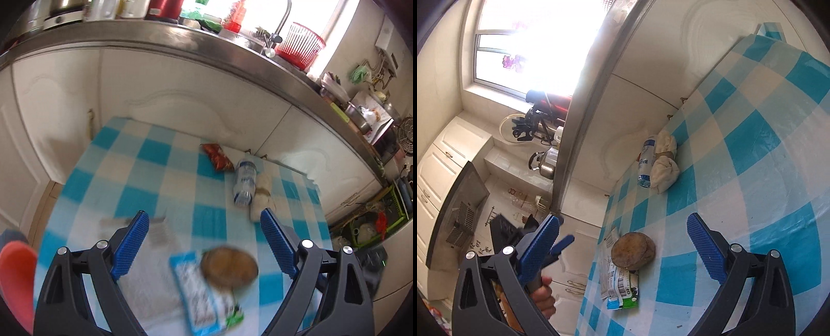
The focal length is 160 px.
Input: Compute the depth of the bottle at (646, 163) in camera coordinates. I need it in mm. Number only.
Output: 266
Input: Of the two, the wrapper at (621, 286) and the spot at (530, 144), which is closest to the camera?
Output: wrapper at (621, 286)
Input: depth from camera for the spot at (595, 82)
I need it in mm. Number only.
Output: 282
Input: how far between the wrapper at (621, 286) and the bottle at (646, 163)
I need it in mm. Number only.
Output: 203
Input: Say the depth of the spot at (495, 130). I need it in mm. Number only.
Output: 1073
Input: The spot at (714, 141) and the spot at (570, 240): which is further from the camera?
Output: spot at (570, 240)
